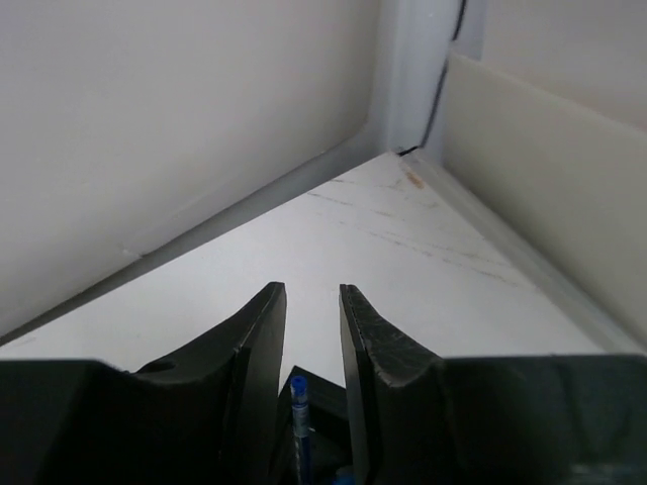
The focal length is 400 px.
**Question:** whats closer to the camera the spot at pixel (174,178) or the spot at pixel (228,403)
**Answer:** spot at pixel (228,403)

**Question:** how far away is the spot at pixel (320,102) from the camera in this shot
Give it in cm. Just the number.
**Answer:** 50.5

**Question:** How far is the spot at pixel (164,328) from where the picture was taken? Give it in cm. Just the number.
**Answer:** 38.6

**Question:** How far do you reckon the spot at pixel (174,178) is from the spot at pixel (320,102)? Give it in cm. Just the number.
**Answer:** 20.7

**Question:** Guess how far the spot at pixel (41,310) is from the lens. Give it in cm. Just the number.
**Answer:** 43.8

**Question:** What's the depth to the spot at pixel (262,143)? Give it in cm. Just the number.
**Answer:** 48.8

**Question:** depth from camera for the spot at pixel (278,121)
Give it in cm. Just the number.
**Answer:** 48.1

**Question:** how far between the spot at pixel (278,121) and the spot at pixel (228,403)
Give it in cm. Just the number.
**Answer:** 45.3

